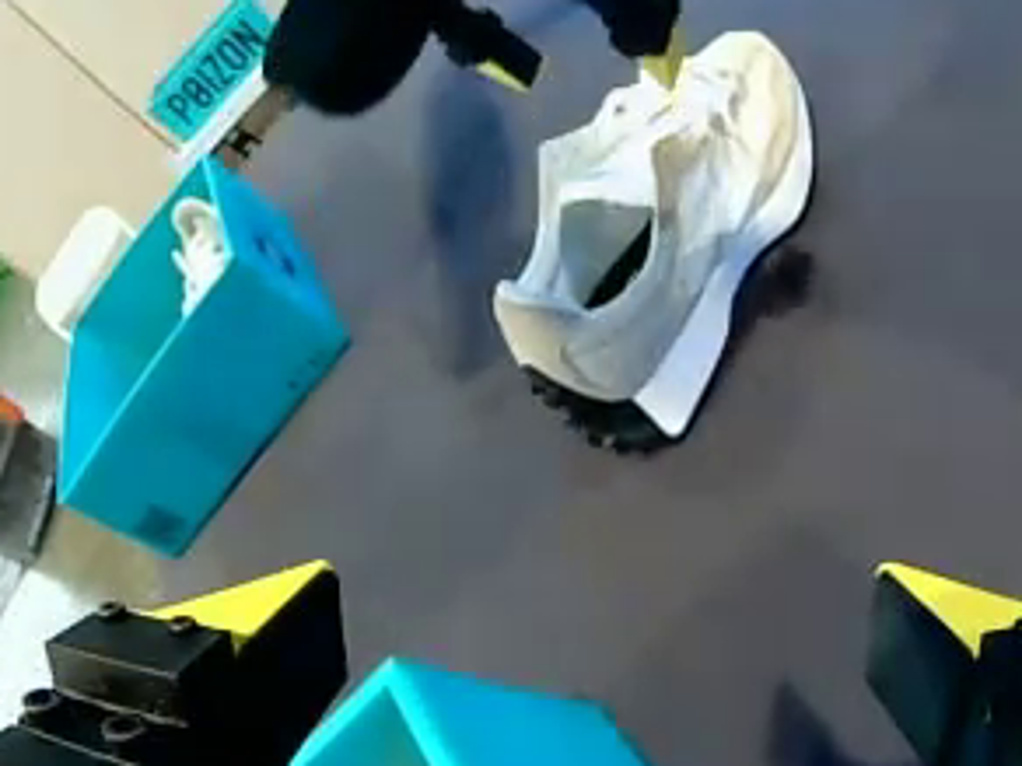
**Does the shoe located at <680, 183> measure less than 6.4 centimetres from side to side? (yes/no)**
No

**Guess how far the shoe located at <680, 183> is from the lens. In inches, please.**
Looks like 15.0 inches.

